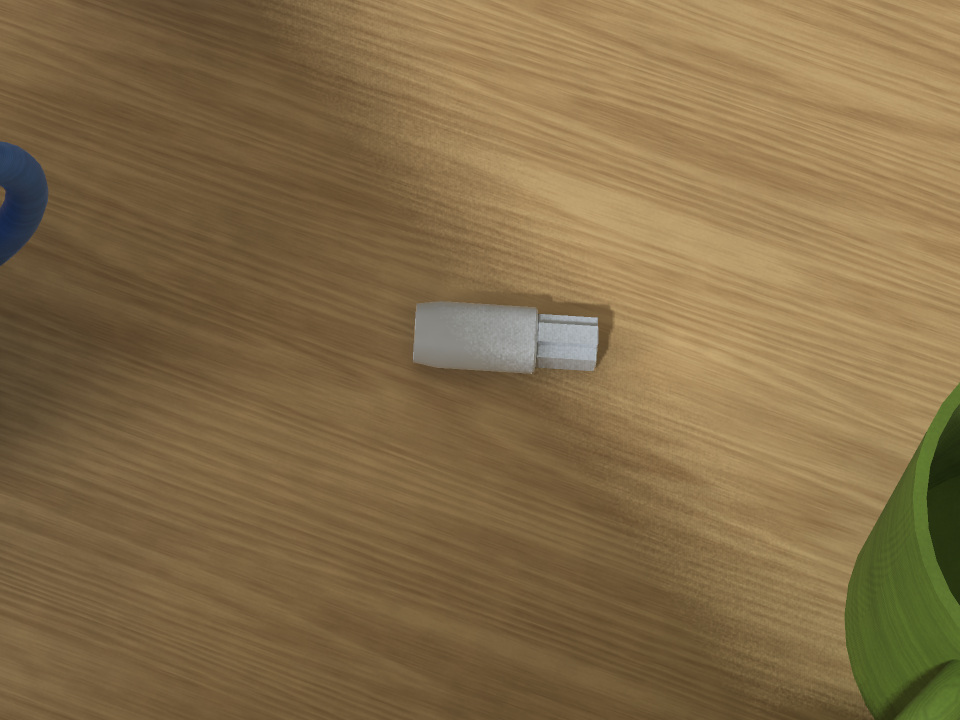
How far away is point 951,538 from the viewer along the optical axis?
69.2 cm

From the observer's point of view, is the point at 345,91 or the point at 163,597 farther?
the point at 345,91

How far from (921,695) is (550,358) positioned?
14.0 centimetres

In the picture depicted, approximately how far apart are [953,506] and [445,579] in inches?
4.94

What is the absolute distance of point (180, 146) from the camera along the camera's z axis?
0.725 m

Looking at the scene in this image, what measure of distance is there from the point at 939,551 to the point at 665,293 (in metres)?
0.094

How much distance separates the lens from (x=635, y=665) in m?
0.678

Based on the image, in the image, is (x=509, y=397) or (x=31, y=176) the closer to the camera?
(x=31, y=176)

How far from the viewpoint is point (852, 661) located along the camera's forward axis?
2.228 ft

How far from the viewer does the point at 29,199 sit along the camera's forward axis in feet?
2.168

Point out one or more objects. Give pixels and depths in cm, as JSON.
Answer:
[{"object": "plug", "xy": [502, 338], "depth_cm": 69.7}]

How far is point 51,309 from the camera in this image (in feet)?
2.313

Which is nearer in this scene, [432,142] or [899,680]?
[899,680]

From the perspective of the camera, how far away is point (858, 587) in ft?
2.199

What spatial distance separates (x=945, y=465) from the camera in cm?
68.2

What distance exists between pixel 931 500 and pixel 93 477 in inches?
8.02

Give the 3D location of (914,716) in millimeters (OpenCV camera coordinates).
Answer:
(92, 75, 603)

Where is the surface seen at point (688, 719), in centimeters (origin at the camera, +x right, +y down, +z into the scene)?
(4.9, 8.5, 67.4)
